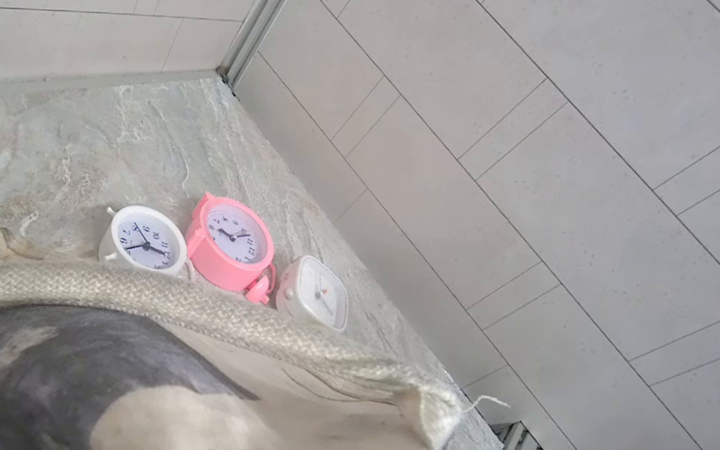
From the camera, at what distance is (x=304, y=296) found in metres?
0.585

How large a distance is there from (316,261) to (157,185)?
222 millimetres

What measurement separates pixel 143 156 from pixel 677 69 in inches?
23.46

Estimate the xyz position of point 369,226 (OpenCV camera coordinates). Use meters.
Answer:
(0.005, 0.006, 0.841)

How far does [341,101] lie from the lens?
0.817 m

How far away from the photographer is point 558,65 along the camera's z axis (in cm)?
71.4

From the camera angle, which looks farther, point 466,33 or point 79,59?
point 466,33

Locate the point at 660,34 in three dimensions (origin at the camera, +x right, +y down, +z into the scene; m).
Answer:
(0.295, -0.178, 0.678)

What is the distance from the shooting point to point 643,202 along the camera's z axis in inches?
27.91

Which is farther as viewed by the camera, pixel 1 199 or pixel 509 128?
pixel 509 128

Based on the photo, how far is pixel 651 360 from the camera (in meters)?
0.736

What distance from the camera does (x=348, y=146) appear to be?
826 mm

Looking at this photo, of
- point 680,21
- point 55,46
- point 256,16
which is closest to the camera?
point 55,46

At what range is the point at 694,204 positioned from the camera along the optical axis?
693mm

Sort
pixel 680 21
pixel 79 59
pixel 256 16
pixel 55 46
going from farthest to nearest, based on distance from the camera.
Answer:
pixel 256 16 > pixel 680 21 > pixel 79 59 > pixel 55 46

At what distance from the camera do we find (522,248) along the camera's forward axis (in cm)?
76.5

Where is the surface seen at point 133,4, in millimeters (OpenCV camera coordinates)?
(-285, -261, 604)

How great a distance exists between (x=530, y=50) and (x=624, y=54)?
0.300ft

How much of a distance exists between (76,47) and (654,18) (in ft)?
2.124

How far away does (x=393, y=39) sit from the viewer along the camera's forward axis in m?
0.772

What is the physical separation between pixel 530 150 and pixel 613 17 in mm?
145

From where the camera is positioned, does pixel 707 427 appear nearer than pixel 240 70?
Yes

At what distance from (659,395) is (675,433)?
0.171ft
